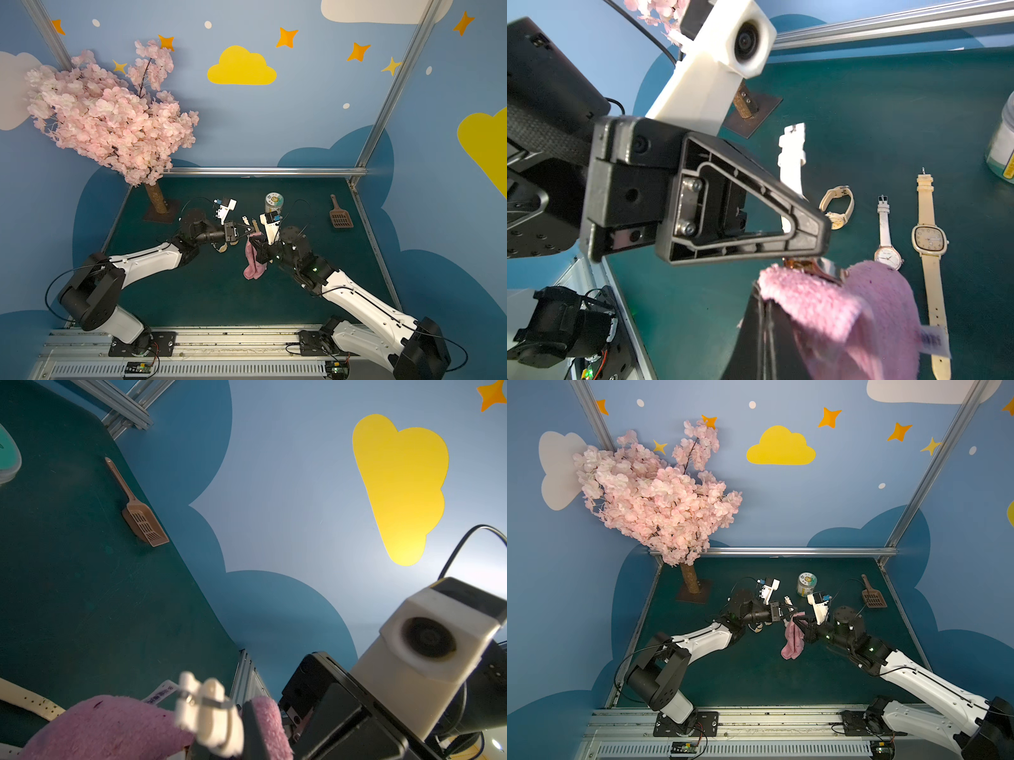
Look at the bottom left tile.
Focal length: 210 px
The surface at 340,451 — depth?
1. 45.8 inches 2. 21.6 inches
2
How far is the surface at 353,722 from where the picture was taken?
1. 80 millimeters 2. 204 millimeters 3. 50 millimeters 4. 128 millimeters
4
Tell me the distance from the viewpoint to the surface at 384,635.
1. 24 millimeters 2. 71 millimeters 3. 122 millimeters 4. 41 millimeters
3
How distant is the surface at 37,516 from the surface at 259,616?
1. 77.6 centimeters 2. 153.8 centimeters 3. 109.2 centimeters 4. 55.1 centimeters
4
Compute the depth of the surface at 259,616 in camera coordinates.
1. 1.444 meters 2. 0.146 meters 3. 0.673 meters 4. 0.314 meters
3
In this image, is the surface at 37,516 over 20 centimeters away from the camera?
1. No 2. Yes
2
